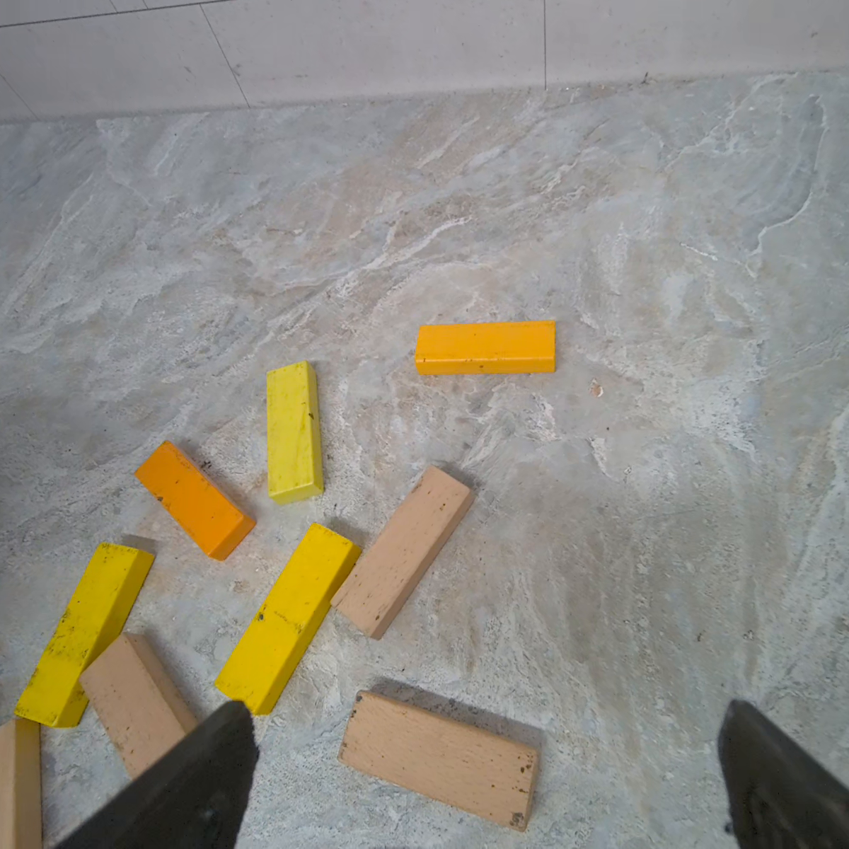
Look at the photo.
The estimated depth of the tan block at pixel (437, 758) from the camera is 215 mm.
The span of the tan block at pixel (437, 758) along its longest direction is 89 mm.
